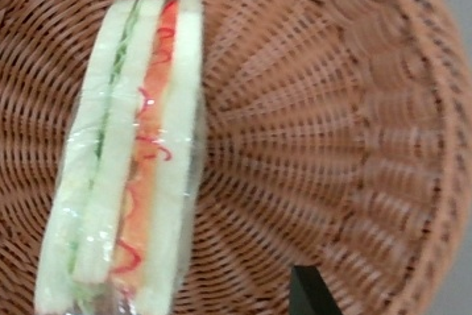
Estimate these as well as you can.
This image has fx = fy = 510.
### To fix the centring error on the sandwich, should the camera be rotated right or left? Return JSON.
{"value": "left"}

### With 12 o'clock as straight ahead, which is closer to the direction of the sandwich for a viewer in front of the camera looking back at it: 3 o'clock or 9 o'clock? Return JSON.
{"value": "3 o'clock"}

